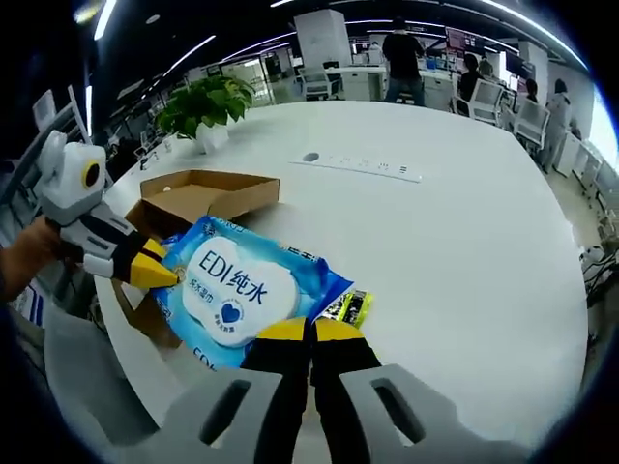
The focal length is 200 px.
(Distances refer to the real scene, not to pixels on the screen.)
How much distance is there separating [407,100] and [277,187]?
8.946 feet

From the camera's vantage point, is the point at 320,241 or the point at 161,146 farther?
the point at 161,146

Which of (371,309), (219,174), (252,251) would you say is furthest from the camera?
(219,174)

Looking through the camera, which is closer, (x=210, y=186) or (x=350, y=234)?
(x=350, y=234)

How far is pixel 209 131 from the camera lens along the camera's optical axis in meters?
0.61

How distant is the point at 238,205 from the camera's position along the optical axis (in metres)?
0.26

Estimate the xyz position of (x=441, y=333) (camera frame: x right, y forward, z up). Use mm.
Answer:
(143, 166, -115)

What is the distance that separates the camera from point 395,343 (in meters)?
0.17

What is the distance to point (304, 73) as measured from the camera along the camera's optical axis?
2.58m

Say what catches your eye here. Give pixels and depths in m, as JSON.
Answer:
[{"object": "table", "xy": [464, 242], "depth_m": 0.233}, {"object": "cardboard box", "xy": [198, 198], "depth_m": 0.353}]

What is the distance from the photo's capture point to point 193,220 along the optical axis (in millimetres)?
236

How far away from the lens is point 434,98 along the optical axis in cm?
189.2

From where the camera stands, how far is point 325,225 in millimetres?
308

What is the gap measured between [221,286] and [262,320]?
0.04 m

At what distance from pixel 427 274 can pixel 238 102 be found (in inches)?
27.66

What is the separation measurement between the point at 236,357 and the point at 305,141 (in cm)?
54.0

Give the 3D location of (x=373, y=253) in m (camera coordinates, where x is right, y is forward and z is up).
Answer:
(0.083, 0.257, -0.033)

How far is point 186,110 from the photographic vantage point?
49.4 cm
